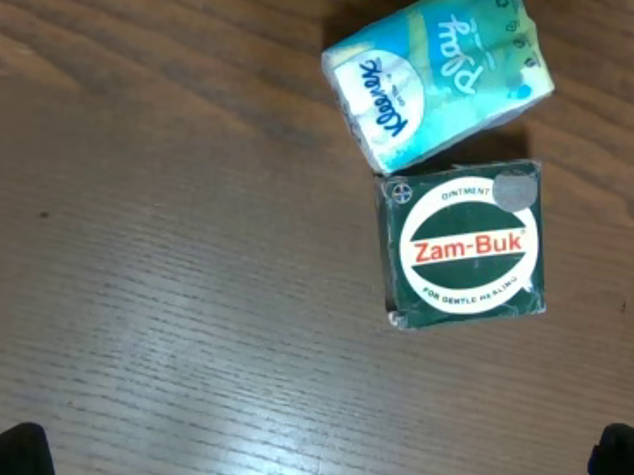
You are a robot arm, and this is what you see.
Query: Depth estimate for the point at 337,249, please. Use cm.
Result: The point at 337,249 sits about 24.7 centimeters away.
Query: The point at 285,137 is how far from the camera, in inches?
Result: Its depth is about 9.4 inches.
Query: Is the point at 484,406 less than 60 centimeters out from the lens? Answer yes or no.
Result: Yes
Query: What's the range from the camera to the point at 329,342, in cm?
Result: Around 25.3 centimeters.
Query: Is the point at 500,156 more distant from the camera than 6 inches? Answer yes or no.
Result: Yes
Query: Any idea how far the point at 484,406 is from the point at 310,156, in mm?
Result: I get 142 millimeters.
